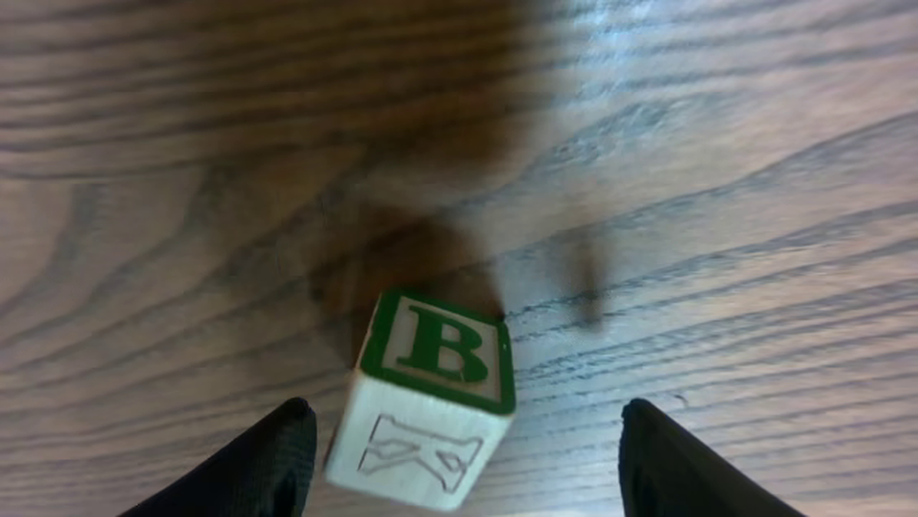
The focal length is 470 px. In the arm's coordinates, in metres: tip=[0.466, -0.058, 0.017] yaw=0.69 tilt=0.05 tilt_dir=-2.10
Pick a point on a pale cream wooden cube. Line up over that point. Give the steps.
Pale cream wooden cube: pixel (432, 402)
Spot straight below the gripper: (456, 424)
Offset right in the image ≈ -0.004 m
Offset up in the image ≈ 0.015 m
Image right, in the arm's axes = (cos(yaw), sin(yaw)) = (cos(0.69), sin(0.69)) = (0.771, 0.637)
Image up, in the arm's axes = (-sin(yaw), cos(yaw)) = (-0.637, 0.771)
Move = offset right × image right + offset up × image up = -0.004 × (0.771, 0.637) + 0.015 × (-0.637, 0.771) = (-0.013, 0.009) m
Goal = tip + move = (0.466, -0.058) + (-0.013, 0.009) = (0.453, -0.049) m
Distance to move = √((-0.013)² + 0.009²) = 0.016 m
Lined up already (within 0.02 m)? 0.016 < 0.02, so yes
